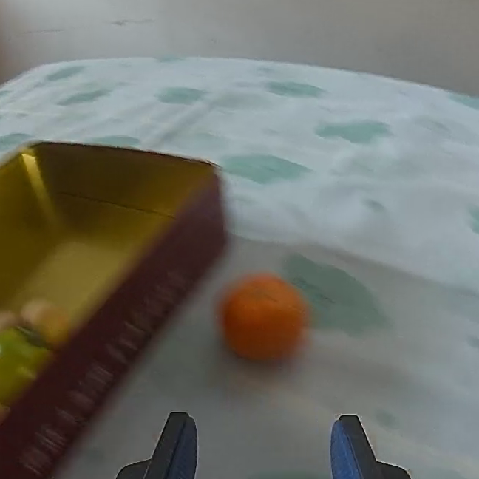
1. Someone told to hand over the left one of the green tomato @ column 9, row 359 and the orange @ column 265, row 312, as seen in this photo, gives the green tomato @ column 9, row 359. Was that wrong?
no
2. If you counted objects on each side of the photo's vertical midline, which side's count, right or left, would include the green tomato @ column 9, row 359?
left
